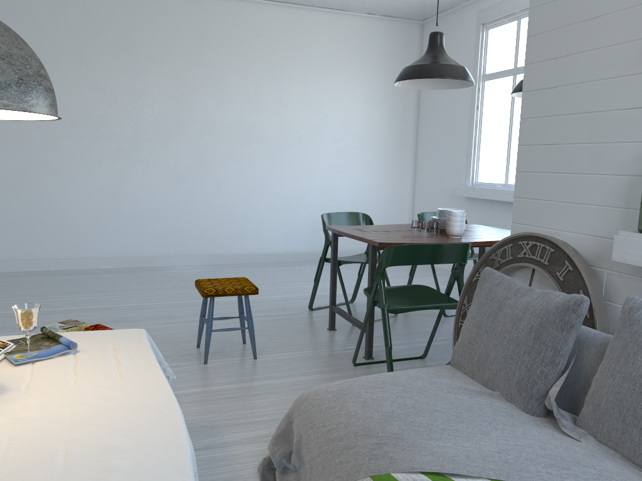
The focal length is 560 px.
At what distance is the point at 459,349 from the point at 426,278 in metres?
4.87

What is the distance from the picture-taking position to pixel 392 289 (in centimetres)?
407

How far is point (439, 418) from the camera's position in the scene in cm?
208

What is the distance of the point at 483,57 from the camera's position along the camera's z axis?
23.7 ft

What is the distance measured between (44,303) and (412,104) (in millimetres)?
5933

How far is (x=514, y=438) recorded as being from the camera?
1.94m

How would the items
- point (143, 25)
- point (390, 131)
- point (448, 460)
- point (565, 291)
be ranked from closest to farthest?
point (448, 460) → point (565, 291) → point (143, 25) → point (390, 131)

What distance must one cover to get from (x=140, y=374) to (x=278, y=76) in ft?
21.6

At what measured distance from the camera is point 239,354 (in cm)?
429

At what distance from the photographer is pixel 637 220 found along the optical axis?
97.4 inches

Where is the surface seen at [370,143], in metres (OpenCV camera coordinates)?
(0.76, -1.64, 8.54)

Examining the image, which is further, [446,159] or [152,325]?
[446,159]

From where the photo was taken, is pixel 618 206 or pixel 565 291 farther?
pixel 565 291

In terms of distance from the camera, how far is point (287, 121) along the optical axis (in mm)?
8038

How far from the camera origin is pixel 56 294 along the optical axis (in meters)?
5.99

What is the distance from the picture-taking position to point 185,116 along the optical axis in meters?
7.54

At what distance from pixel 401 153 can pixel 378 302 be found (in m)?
5.45

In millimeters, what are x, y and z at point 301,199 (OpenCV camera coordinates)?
(-295, -763, 8296)

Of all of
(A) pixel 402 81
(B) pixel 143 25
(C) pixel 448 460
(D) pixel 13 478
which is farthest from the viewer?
(B) pixel 143 25

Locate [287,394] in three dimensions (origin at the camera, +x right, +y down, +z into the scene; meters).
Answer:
(-0.22, 0.93, 3.56)

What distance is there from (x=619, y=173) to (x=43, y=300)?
17.5 ft

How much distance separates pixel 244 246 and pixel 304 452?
19.6ft

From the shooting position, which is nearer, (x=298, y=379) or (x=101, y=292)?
(x=298, y=379)
